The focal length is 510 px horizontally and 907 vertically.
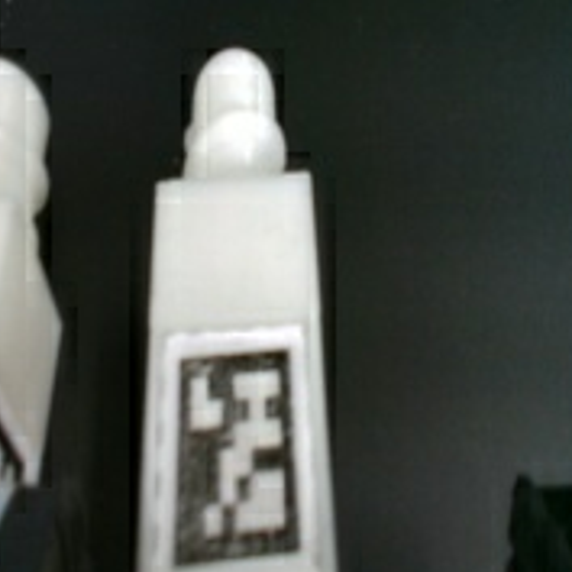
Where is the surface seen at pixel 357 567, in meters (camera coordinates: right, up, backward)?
(0.015, -0.033, -0.110)

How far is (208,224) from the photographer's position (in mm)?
98

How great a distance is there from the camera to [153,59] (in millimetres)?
149

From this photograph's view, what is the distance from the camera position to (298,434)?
0.086 metres

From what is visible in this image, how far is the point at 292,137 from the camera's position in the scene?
0.143 metres

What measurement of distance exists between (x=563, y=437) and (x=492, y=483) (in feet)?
0.063

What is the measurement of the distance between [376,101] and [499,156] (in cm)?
3.5

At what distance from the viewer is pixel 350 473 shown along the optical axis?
116 mm

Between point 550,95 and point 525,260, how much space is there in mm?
37

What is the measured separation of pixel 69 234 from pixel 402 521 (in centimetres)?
9.0

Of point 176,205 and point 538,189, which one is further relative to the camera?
point 538,189

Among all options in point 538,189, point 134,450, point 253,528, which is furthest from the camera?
point 538,189

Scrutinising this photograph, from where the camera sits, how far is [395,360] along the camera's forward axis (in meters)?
0.125

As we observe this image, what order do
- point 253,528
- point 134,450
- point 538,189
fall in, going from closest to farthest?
1. point 253,528
2. point 134,450
3. point 538,189

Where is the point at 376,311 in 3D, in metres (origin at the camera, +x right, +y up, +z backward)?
(0.022, -0.004, -0.128)

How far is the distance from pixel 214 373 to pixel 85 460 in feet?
0.137

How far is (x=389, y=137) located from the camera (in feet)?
0.477

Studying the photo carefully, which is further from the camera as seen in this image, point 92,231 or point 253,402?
point 92,231

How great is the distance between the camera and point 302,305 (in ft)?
0.308

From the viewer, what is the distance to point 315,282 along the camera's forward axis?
9.7 centimetres

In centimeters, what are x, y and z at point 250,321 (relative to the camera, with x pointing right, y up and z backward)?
(-0.6, -0.4, -9.2)

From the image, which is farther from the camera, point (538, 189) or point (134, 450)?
point (538, 189)
